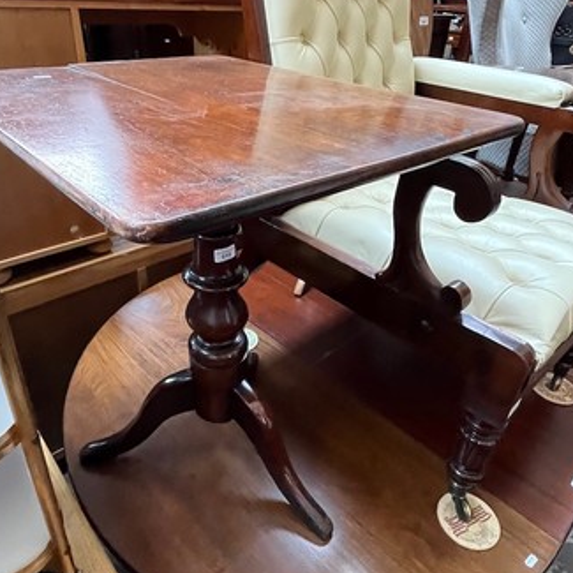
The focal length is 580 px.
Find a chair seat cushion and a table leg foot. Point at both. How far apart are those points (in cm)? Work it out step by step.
Chair seat cushion: pixel (482, 256), depth ≈ 97.4 cm
Table leg foot: pixel (277, 459), depth ≈ 95.5 cm
Offset in the image plane ≈ 47.6 cm
Depth offset = 97.4 − 95.5 = 1.9 cm
Distance = √(offset in the image plane² + depth offset²) = √(47.6² + 1.9²) = 47.6 cm
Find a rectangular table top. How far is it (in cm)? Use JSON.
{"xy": [205, 136], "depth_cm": 67.4}
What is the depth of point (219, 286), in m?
0.851
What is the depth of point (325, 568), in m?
0.885
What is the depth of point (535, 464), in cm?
105.5
